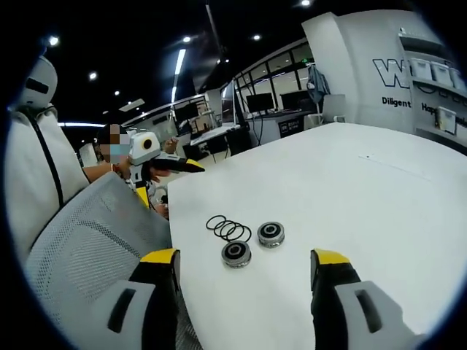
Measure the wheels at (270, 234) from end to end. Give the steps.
True size ≈ 4.0 cm
Edges: (257, 234), (284, 234)
Apparent size = 284 - 257 = 27 px
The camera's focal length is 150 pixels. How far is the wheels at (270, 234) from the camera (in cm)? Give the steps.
Depth = focal length × true size / apparent size = 150 × 4.0 / 27 = 22.2 cm
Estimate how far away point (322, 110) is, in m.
2.014
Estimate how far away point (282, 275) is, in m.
0.167
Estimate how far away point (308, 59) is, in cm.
245.1
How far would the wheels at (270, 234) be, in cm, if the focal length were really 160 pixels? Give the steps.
Depth = focal length × true size / apparent size = 160 × 4.0 / 27 = 23.7 cm
